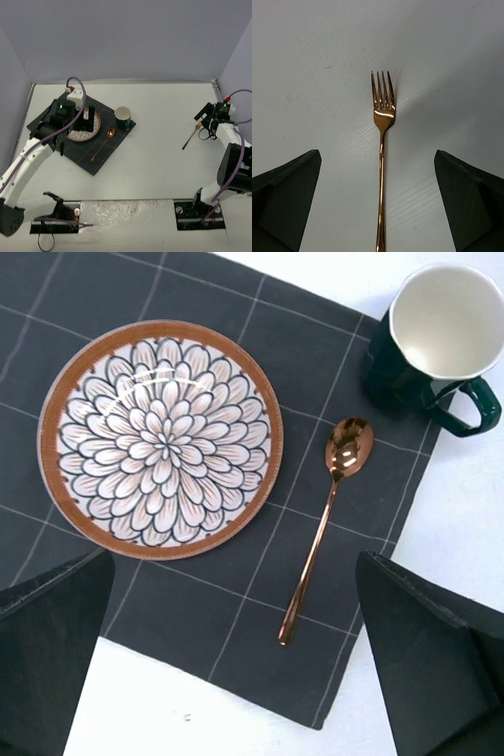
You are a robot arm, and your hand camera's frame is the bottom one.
(1) between the copper spoon at x=323, y=525 and the dark green mug at x=439, y=341 which is further from camera
Reply in plain English.
Solution: The copper spoon is the farther one.
(2) How much more distant than the spot at pixel x=426, y=398 is the spot at pixel x=380, y=431 (cm)? Reply in plain English.
Solution: Roughly 5.4 cm.
(3) Depth reading at the flower-patterned plate at x=160, y=439 (cm)? Reply in plain English.
Solution: Maybe 37.0 cm.
(4) Need depth of the spot at pixel x=226, y=666 from the camera. I need it in cm. Reply in plain English.
Solution: The depth is 35.3 cm.
(5) Find the distance between the spot at pixel x=189, y=282 and the camera. I need it in cm. Reply in plain English.
Solution: Approximately 39.0 cm.
(6) The spot at pixel x=323, y=481 — depth (cm)? Reply in plain English.
Solution: I'd estimate 37.2 cm.
